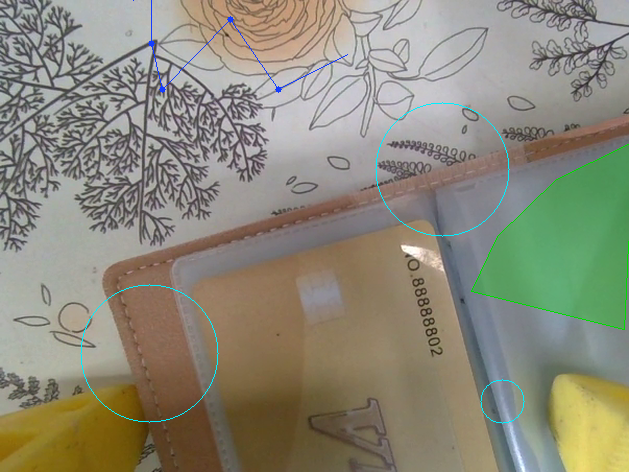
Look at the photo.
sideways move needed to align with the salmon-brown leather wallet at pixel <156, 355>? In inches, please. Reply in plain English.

Looks like 1.6 in left.

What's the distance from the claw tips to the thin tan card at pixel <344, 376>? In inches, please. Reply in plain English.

Something like 0.4 in.

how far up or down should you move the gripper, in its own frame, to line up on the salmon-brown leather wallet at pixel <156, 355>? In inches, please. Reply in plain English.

0.5 in up relative to the gripper axis.

